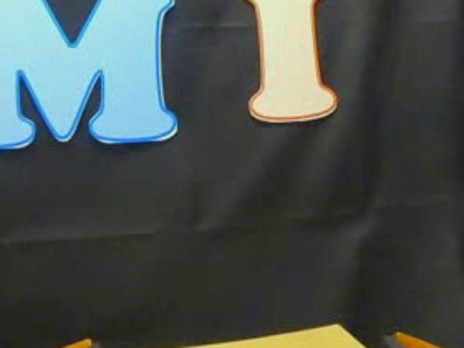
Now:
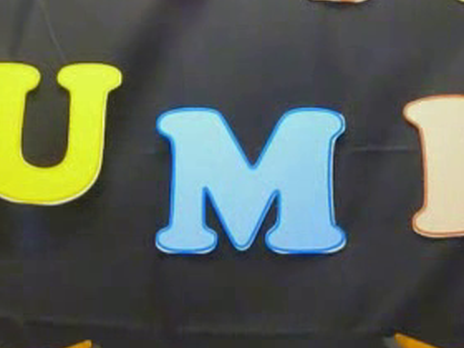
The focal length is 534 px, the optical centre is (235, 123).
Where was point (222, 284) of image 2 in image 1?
[43, 182]
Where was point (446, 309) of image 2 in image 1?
[289, 201]
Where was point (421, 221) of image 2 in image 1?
[258, 104]
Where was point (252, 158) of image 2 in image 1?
[72, 36]
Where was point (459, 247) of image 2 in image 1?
[300, 134]
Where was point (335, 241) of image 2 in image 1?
[165, 127]
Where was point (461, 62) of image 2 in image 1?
out of view
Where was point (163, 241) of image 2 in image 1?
out of view
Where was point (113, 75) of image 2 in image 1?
out of view
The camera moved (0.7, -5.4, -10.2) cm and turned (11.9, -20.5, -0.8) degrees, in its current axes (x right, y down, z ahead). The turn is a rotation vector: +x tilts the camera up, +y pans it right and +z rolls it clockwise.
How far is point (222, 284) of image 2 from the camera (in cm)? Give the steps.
In image 1: (43, 182)
Lens distortion: too large to triangulate
Estimated depth ≈ 96.4 cm
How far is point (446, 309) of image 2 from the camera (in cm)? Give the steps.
In image 1: (289, 201)
Lens distortion: too large to triangulate
Estimated depth ≈ 90.4 cm
